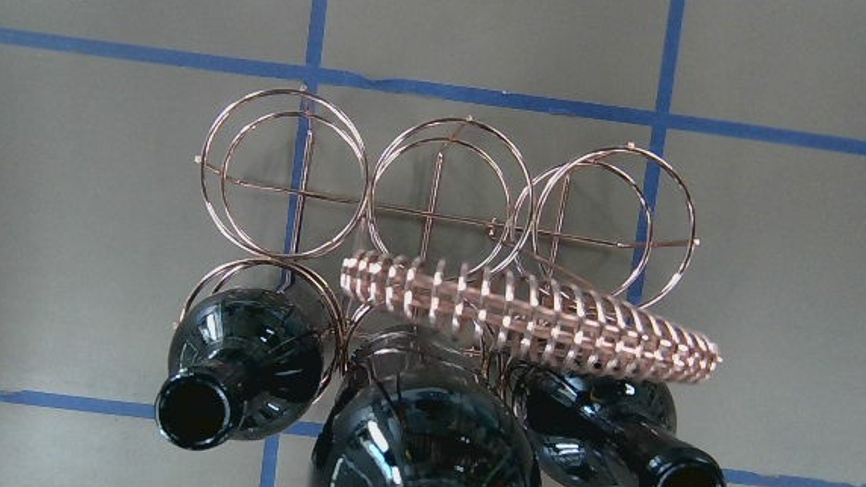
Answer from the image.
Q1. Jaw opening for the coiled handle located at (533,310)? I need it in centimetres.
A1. Around 1.8 centimetres, I'd say.

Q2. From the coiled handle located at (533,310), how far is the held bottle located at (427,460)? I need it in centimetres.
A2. ~5.8 centimetres

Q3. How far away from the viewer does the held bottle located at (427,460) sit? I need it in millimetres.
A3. It's about 192 millimetres away.

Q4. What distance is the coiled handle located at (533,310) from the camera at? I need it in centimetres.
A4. 15.7 centimetres from the camera.

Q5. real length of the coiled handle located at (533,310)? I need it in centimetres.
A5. 9.3 centimetres, roughly.

